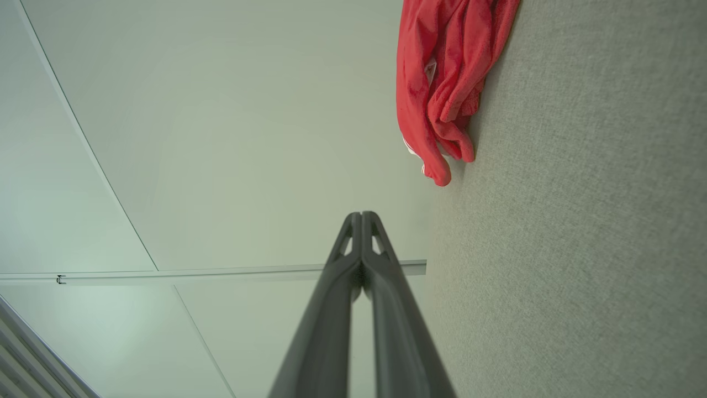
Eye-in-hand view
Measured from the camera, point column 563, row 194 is 0.147 meters away.
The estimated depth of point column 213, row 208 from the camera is 0.793 meters.
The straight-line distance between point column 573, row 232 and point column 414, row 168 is 0.621 meters.
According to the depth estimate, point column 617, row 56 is 0.114 meters from the camera.
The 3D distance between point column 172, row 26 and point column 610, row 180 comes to 0.773 meters.
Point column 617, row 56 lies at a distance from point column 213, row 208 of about 0.864 meters.
